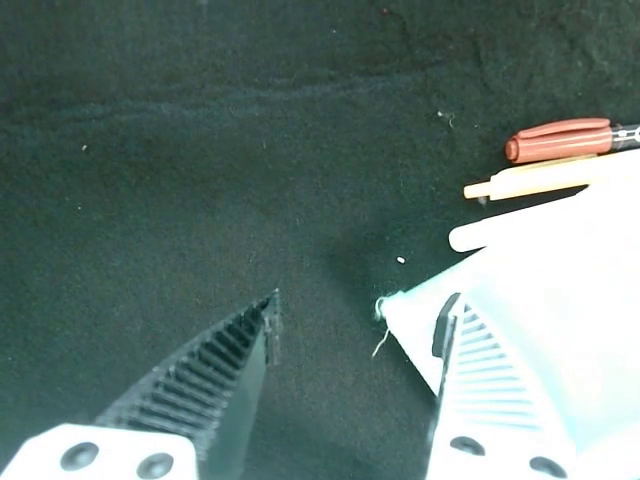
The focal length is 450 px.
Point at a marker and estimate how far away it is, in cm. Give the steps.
Pixel: (560, 140)
Edges: (569, 120), (574, 156)
Apparent size = √((574 - 569)² + (156 - 120)²) = 36 px
True size ≈ 1.5 cm
Distance from the camera = focal length × true size / apparent size = 450 × 1.5 / 36 = 18.8 cm
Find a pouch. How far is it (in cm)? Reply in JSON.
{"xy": [560, 290], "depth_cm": 16.5}
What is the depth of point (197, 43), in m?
0.206
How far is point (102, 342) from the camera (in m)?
0.227
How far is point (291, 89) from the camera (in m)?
0.205
